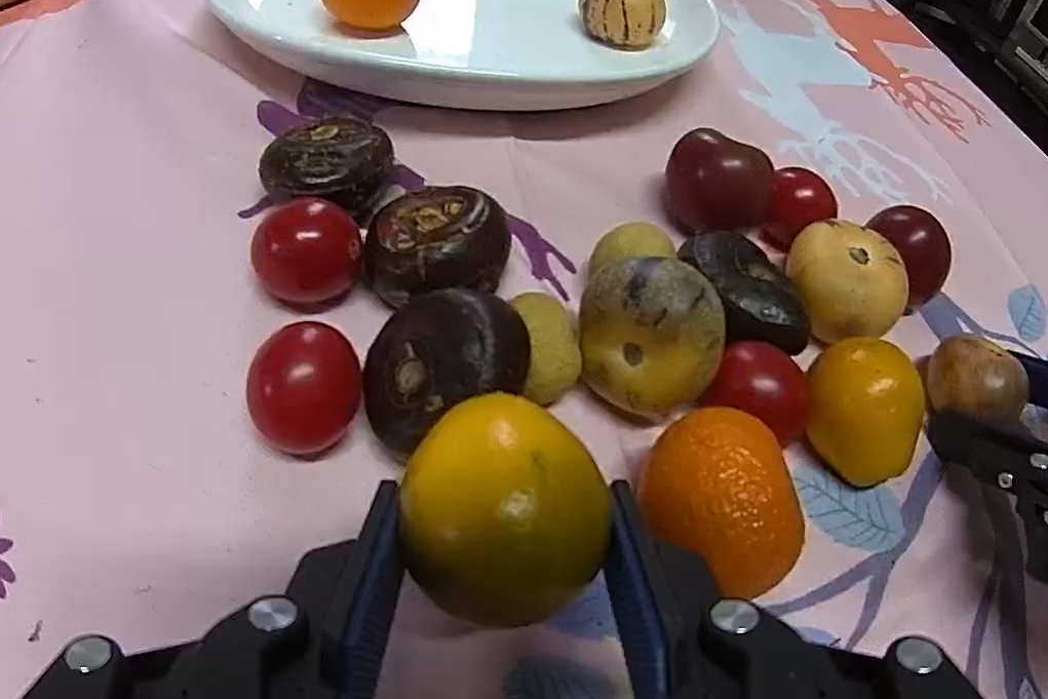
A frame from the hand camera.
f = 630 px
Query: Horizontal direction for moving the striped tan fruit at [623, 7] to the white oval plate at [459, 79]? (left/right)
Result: left
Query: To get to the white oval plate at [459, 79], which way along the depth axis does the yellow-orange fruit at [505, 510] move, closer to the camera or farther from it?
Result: farther
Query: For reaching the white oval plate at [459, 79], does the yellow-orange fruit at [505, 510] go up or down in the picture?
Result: up
